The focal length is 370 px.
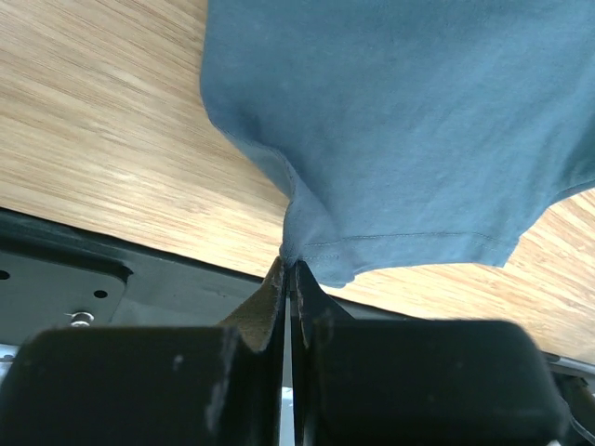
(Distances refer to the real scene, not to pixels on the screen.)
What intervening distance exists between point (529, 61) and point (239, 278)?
0.556 ft

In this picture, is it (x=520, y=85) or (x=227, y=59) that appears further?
(x=520, y=85)

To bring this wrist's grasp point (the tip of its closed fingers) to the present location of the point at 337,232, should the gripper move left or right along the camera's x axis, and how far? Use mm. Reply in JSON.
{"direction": "right", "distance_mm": 24}

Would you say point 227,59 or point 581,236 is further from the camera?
point 581,236

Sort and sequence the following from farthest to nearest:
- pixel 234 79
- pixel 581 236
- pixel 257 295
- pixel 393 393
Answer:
pixel 581 236 → pixel 234 79 → pixel 257 295 → pixel 393 393

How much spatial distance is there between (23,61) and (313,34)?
0.313 ft

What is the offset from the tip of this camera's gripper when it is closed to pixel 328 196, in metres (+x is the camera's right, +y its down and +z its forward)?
(0.018, -0.032, 0.023)

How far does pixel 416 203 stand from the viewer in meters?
0.19

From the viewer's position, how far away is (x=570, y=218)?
0.23 meters

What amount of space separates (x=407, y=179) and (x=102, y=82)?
5.27 inches

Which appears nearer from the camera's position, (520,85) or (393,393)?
(393,393)

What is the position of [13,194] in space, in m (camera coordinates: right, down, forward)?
(-0.114, -0.012, 0.145)

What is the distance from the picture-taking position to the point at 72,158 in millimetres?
140

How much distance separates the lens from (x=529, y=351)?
0.03m

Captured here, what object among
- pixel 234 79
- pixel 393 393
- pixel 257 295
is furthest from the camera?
pixel 234 79

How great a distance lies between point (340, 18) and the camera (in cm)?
12.5

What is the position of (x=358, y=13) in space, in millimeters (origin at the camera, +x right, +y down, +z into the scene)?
(21, -73, 125)

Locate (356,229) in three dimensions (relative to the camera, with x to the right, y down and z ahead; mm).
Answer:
(30, 2, 190)

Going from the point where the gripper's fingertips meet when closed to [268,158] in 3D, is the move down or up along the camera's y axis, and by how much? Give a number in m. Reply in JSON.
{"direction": "up", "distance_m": 0.046}

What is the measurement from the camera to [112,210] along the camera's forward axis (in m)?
0.16

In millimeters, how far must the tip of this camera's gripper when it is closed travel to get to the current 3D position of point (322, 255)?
37

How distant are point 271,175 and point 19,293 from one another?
5.26 inches

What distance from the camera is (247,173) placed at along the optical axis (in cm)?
15.9

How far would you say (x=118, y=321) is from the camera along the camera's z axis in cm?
20.3

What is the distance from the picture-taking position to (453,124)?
163 mm

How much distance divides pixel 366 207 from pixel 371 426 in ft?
0.51
